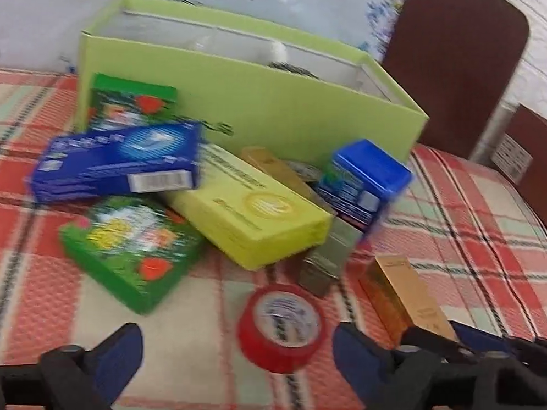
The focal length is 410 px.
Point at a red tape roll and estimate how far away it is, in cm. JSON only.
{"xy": [281, 327], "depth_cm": 20.4}
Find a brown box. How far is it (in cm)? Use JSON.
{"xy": [403, 303], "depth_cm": 22.6}
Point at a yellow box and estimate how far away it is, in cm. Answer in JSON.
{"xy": [247, 213], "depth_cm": 22.7}
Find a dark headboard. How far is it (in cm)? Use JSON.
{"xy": [458, 42], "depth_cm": 41.8}
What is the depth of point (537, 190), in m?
0.456
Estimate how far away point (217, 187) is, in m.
0.248
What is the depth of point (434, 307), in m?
0.227
